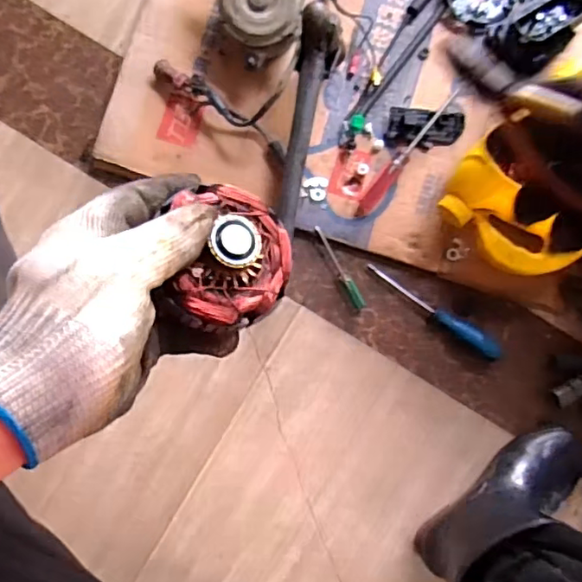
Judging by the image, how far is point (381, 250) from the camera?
753 mm

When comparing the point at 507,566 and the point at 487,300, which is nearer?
the point at 507,566

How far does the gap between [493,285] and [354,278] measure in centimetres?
18.7

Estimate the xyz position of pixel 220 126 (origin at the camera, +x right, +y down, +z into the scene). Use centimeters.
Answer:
(-8.9, -20.6, 75.2)

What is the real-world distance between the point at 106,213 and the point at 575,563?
0.512 meters

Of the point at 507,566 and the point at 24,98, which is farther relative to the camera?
the point at 24,98

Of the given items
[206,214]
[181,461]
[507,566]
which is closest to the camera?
[206,214]

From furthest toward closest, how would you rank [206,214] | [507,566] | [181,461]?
[181,461], [507,566], [206,214]

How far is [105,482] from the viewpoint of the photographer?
702 mm

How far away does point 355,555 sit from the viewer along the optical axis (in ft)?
2.373

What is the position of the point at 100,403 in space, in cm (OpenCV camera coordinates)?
(-8.3, 4.9, 24.9)

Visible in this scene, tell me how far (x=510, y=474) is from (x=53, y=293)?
631mm

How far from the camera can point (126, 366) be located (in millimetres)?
245

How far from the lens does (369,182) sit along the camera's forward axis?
755mm

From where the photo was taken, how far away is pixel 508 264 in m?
0.713

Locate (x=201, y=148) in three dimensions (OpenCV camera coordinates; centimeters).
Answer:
(-11.4, -17.9, 75.4)

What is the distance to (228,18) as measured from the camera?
0.716 metres

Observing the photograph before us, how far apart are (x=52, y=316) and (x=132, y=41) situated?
633mm

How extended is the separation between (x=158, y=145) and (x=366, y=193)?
270 millimetres

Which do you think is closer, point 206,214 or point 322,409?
point 206,214

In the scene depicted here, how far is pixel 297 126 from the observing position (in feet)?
2.323

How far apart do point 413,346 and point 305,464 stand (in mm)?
208

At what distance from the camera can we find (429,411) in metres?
0.753
